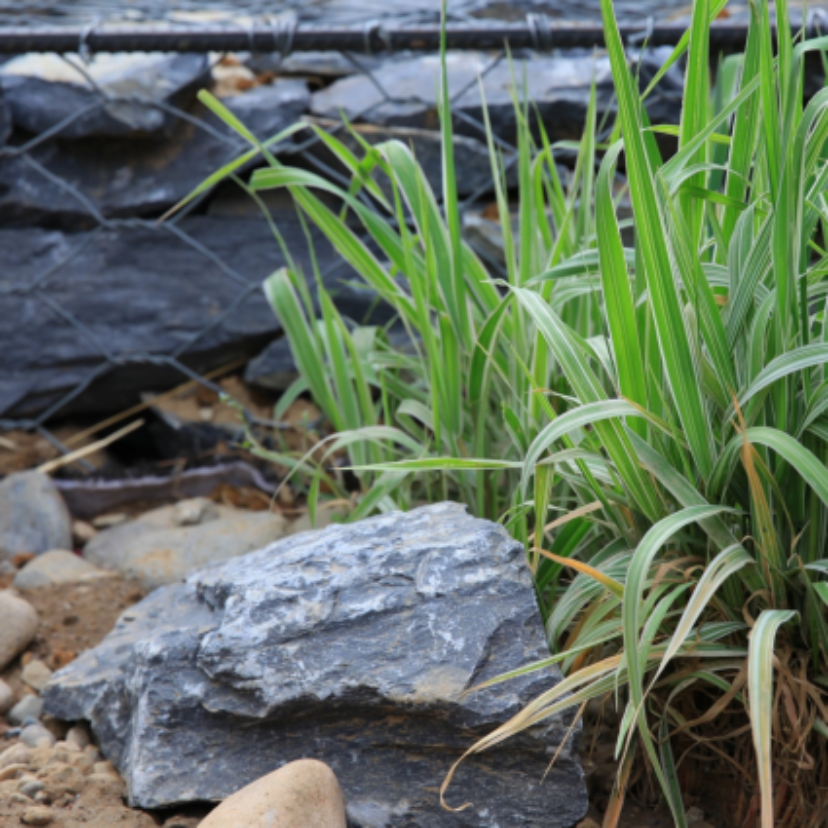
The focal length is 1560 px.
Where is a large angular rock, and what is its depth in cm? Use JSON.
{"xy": [341, 684], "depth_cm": 78.2}
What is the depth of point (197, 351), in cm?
129.8
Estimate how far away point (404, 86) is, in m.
1.31
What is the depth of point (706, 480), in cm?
76.4
